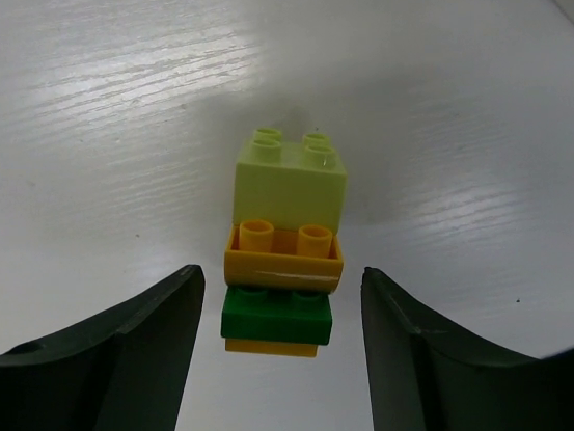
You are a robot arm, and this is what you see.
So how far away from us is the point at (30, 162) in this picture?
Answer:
16.2 centimetres.
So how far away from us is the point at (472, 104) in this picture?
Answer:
15.3 centimetres.
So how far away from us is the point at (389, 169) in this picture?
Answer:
16.3 centimetres.
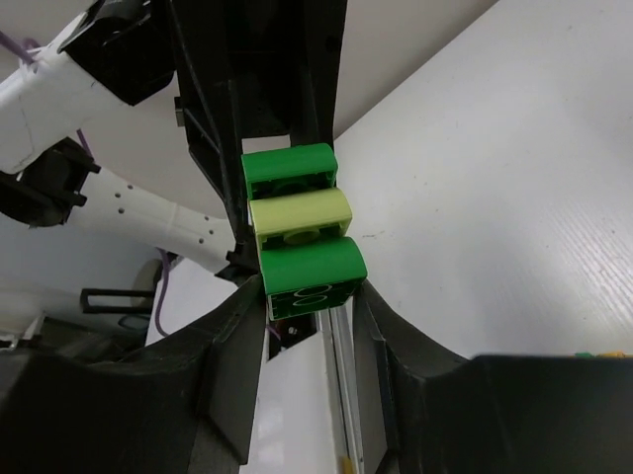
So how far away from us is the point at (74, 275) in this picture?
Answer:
240.3 centimetres.
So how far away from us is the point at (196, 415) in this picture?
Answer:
6.8 centimetres.
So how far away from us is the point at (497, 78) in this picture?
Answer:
52.8 centimetres.
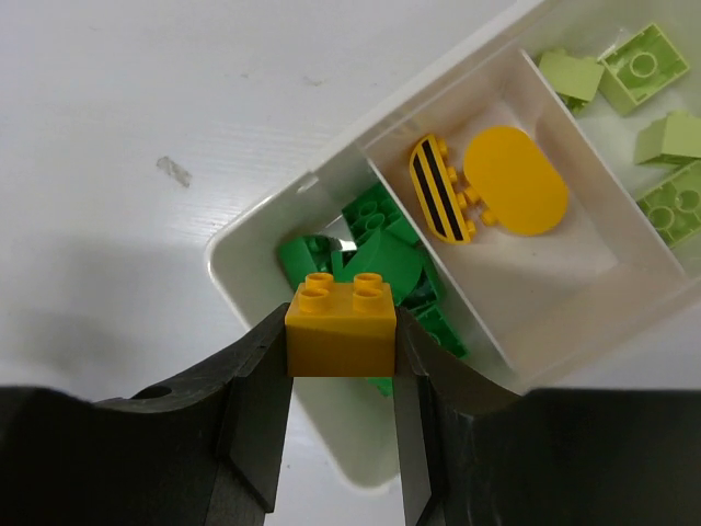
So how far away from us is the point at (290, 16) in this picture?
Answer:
28.3 centimetres.
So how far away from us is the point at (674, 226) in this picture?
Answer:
22.5 centimetres.
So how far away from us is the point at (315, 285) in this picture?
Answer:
13.9 centimetres.
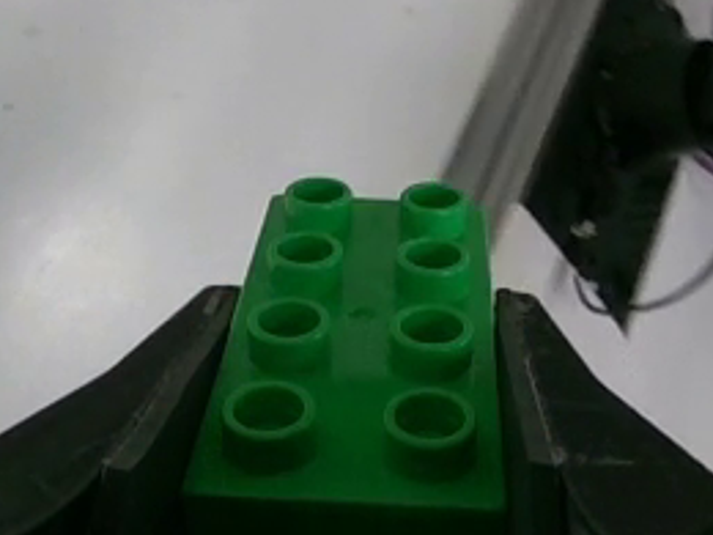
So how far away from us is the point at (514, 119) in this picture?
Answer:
55.9 centimetres.
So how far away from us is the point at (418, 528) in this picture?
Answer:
10.7 centimetres.
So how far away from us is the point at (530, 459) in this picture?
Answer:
8.8 centimetres.
